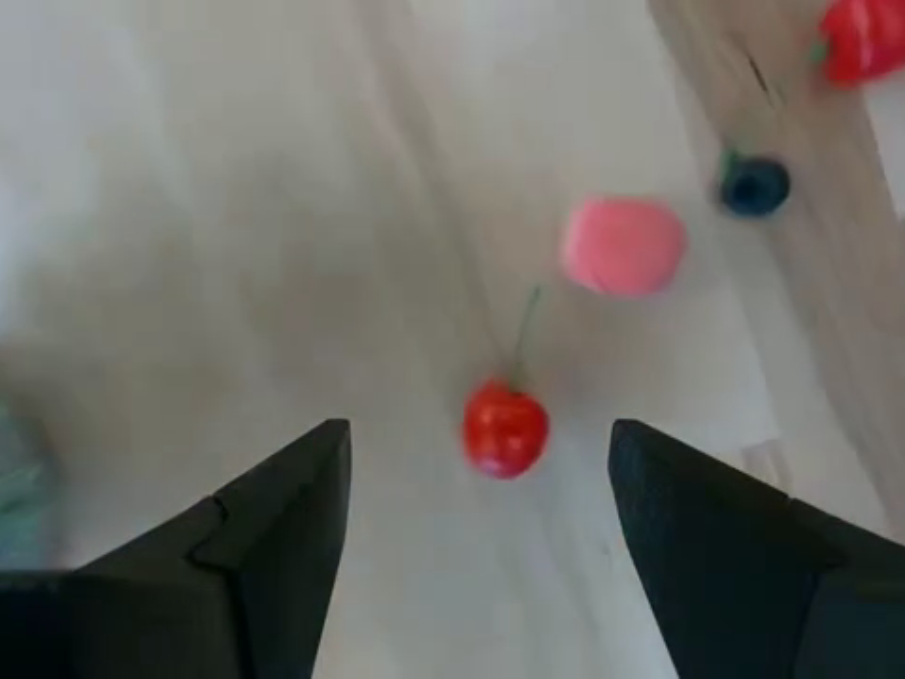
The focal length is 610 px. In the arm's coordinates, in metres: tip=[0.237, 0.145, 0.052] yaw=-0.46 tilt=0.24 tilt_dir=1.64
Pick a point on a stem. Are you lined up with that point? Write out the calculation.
Stem: pixel (525, 332)
Spot straight below the gripper: (503, 386)
Gap right in the image ≈ 0.006 m
Gap up in the image ≈ 0.014 m
Image right, in the arm's axes = (cos(yaw), sin(yaw)) = (cos(-0.46), sin(-0.46)) = (0.896, -0.444)
Image up, in the arm's axes = (-sin(yaw), cos(yaw)) = (0.444, 0.896)
Move = gap right · image right + gap up · image up = 0.006 · (0.896, -0.444) + 0.014 · (0.444, 0.896) = (0.012, 0.010) m
New position = tip + move = (0.237, 0.145) + (0.012, 0.010) = (0.249, 0.155) m
Distance to move = √(0.012² + 0.010²) = 0.016 m
Lined up (within 0.02 m)? 0.016 < 0.02, so yes
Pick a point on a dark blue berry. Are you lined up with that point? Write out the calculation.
Dark blue berry: pixel (753, 183)
Spot straight below the gripper: (503, 386)
Gap right in the image ≈ 0.062 m
Gap up in the image ≈ 0.053 m
Image right, in the arm's axes = (cos(yaw), sin(yaw)) = (cos(-0.46), sin(-0.46)) = (0.896, -0.444)
Image up, in the arm's axes = (-sin(yaw), cos(yaw)) = (0.444, 0.896)
Move = gap right · image right + gap up · image up = 0.062 · (0.896, -0.444) + 0.053 · (0.444, 0.896) = (0.079, 0.020) m
New position = tip + move = (0.237, 0.145) + (0.079, 0.020) = (0.316, 0.165) m
Distance to move = √(0.079² + 0.020²) = 0.081 m
Lined up (within 0.02 m)? 0.081 ≥ 0.02, so no
